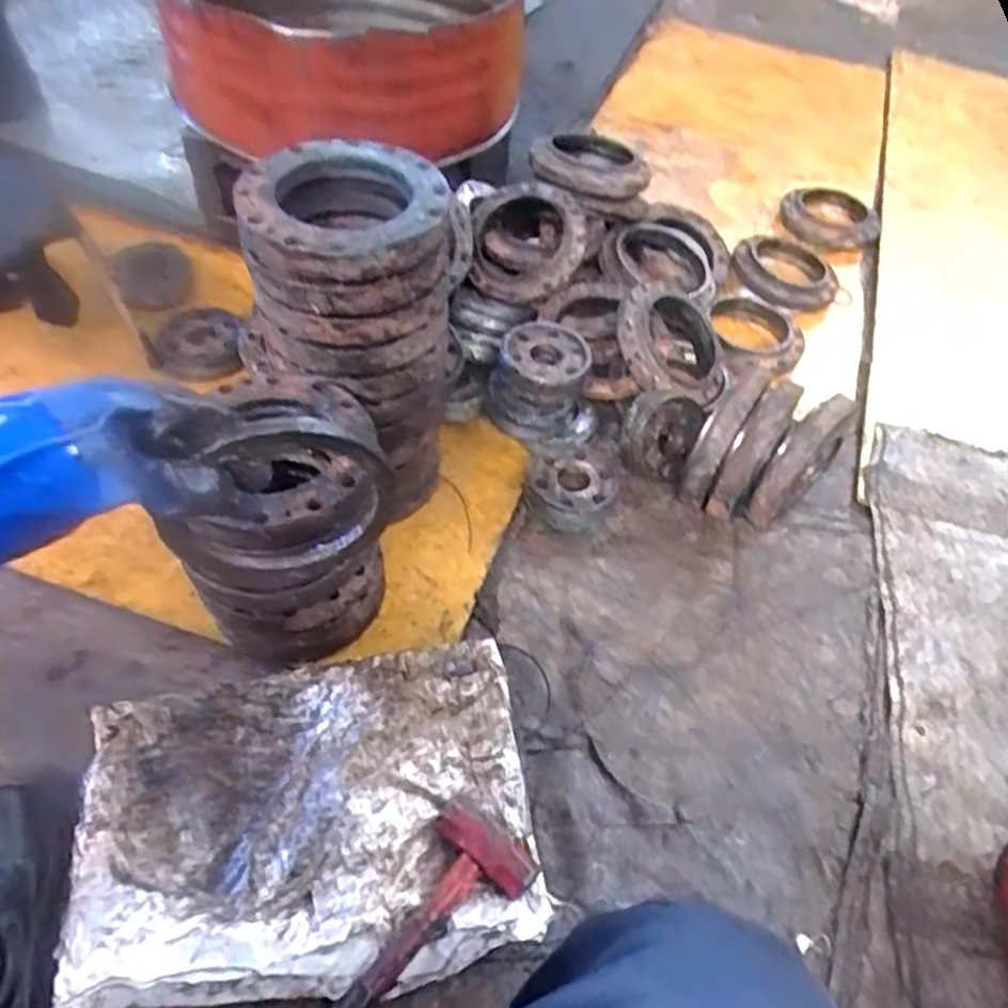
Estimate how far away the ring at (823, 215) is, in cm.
157.2
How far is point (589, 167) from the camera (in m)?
1.190
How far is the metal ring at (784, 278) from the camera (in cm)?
137.2
